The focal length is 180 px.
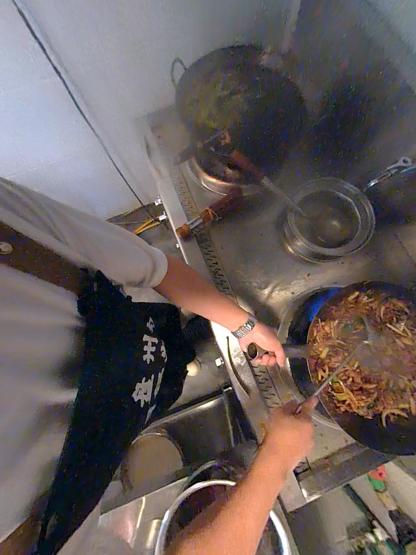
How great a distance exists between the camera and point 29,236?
160 millimetres

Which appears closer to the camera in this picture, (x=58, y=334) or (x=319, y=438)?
(x=58, y=334)

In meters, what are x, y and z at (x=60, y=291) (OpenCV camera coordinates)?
(-0.142, 0.014, 0.174)

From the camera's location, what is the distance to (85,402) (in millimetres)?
188

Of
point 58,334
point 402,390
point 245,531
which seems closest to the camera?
point 58,334

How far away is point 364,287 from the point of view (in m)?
0.499

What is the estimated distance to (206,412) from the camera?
97.8 cm

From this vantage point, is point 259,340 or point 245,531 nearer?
point 245,531

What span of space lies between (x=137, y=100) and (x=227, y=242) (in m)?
0.441

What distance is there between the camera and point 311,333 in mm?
497

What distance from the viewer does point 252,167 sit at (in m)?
0.541

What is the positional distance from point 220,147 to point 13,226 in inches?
19.83

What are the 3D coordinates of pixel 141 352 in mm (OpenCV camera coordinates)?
(-99, 112, 270)

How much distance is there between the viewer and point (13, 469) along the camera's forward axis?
132 millimetres

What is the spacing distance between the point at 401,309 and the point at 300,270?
263mm

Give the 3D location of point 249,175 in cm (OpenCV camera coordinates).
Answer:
(12.9, -31.9, 56.6)

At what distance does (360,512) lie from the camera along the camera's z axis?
2.639 feet

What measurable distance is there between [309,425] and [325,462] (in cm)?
36.1

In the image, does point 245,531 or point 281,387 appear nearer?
point 245,531

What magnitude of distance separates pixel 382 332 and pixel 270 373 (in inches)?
12.74

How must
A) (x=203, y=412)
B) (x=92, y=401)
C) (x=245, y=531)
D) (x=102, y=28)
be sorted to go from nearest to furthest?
(x=92, y=401)
(x=245, y=531)
(x=102, y=28)
(x=203, y=412)

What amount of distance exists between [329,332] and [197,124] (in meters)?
0.639

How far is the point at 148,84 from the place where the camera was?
0.375 m
